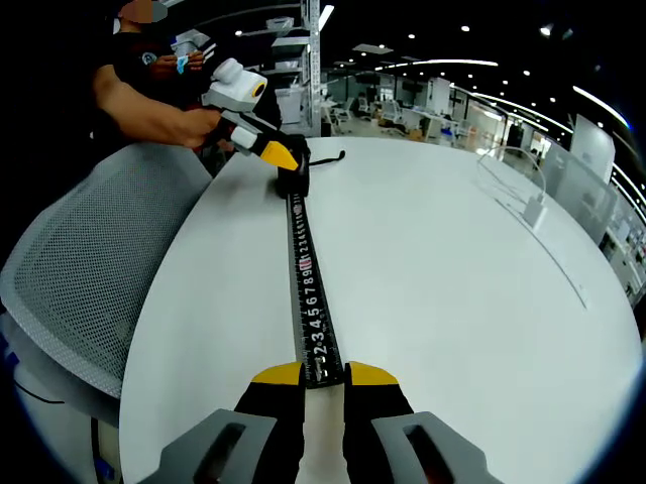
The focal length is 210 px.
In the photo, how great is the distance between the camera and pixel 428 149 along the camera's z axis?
567mm

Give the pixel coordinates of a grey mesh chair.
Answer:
(91,262)

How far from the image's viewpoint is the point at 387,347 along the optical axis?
141mm

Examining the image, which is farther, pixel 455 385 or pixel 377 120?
pixel 377 120

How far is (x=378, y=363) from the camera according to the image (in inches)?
5.21

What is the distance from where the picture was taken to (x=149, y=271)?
21.0 cm

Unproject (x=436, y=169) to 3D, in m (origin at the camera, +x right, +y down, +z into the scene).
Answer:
(0.257, -0.202, 0.418)

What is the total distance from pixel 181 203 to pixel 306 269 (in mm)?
283

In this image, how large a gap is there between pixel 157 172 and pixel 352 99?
213.59 inches

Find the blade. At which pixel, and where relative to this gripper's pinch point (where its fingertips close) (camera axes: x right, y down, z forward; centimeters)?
(308, 293), offset (-1.7, -3.4, 3.7)

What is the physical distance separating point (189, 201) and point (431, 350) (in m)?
0.413

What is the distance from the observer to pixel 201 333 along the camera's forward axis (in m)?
0.144

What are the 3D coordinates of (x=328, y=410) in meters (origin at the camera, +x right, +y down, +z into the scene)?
(0.002, 0.095, 0.108)

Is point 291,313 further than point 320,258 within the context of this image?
No

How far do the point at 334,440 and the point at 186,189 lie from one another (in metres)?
0.417

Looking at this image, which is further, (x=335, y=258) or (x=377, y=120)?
(x=377, y=120)

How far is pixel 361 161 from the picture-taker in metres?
0.414

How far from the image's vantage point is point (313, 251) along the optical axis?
0.647ft

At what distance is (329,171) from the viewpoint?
36.8 cm

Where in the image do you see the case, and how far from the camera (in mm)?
(296,179), 275 mm
